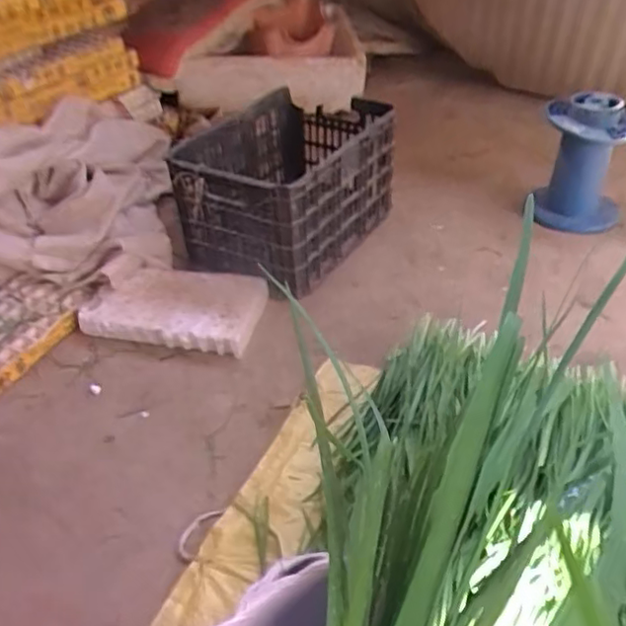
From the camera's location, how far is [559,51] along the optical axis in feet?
7.324

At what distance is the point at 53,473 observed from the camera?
105.3 centimetres

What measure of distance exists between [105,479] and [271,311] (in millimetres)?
503

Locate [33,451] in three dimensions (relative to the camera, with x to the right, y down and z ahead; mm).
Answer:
(-478, 237, 1089)

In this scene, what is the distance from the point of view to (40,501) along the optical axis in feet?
3.326

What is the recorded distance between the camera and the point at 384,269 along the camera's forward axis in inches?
60.46

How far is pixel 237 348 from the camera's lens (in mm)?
1272

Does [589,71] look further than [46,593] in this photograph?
Yes

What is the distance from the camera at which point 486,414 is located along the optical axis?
0.894 ft

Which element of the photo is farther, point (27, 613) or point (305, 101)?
point (305, 101)

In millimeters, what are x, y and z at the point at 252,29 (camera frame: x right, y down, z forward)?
(-208, -972, 2187)

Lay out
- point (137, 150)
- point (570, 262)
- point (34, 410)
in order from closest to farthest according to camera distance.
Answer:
point (34, 410) → point (570, 262) → point (137, 150)

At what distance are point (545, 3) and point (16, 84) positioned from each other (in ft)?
5.398

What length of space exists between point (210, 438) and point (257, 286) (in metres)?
0.423

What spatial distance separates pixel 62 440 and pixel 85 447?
1.96 inches

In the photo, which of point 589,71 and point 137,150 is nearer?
point 137,150

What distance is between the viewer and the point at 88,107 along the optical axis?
5.162ft

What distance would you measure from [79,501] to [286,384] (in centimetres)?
42.1

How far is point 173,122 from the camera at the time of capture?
6.542ft

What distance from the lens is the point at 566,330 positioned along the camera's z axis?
125.4cm

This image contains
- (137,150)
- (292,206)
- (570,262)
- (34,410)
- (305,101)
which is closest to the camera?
(34,410)

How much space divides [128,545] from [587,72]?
209.7cm

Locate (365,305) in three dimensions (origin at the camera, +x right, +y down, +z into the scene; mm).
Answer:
(118, -17, 1427)
